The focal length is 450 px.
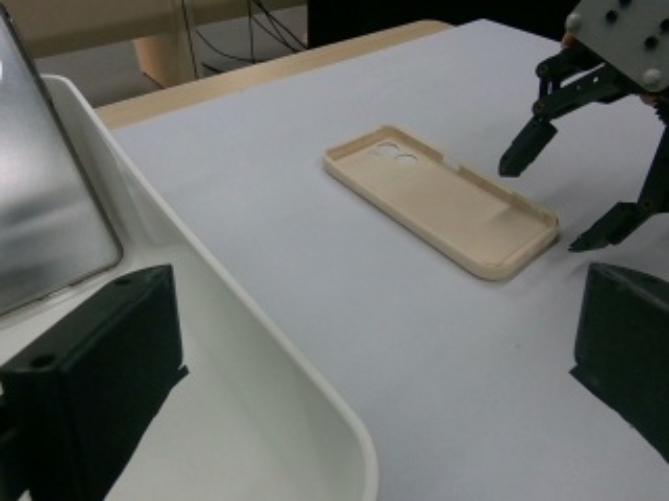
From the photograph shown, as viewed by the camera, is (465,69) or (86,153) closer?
(86,153)

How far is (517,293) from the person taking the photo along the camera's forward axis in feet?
0.87

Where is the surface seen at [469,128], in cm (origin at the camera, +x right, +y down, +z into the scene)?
(12.2, -11.1, 40.8)

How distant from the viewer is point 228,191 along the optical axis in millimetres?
330

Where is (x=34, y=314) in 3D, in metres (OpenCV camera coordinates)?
(-0.160, 0.034, 0.242)

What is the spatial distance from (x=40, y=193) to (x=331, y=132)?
23.0 centimetres

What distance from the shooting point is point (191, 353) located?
0.738 ft

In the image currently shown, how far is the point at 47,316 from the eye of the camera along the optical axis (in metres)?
0.24

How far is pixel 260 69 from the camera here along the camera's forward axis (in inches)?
21.43

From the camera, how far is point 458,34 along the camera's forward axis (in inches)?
23.26

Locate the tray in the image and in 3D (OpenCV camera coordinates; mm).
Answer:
(247, 347), at (-29, 33, 153)

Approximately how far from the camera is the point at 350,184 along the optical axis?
0.33m

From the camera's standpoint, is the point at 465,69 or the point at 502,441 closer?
the point at 502,441

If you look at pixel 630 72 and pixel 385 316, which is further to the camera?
pixel 385 316

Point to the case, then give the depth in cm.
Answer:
[437, 199], 32.7 cm

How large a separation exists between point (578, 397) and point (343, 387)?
0.11 metres

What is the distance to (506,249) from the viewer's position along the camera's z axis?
11.41 inches

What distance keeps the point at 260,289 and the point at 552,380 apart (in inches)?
6.37

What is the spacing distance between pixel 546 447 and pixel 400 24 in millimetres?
1467
